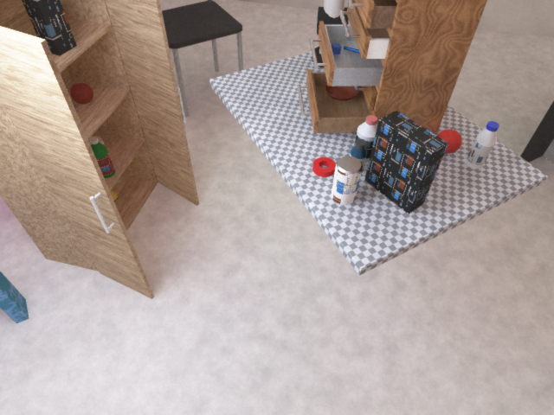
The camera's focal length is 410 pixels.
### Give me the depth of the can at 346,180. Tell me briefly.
It's roughly 103 cm from the lens.

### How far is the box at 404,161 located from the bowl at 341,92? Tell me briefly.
Estimated: 50 cm.

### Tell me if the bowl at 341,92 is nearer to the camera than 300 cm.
yes

